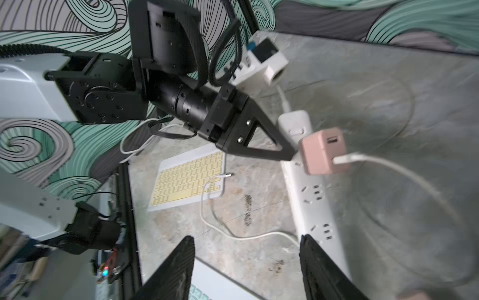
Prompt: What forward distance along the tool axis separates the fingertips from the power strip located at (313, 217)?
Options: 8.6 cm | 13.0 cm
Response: 8.6 cm

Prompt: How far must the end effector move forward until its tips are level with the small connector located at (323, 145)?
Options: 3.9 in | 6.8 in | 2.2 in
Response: 3.9 in

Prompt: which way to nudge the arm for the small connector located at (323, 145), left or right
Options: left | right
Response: right

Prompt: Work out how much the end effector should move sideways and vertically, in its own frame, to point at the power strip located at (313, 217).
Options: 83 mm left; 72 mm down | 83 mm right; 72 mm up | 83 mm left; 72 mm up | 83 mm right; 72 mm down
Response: 83 mm right; 72 mm down

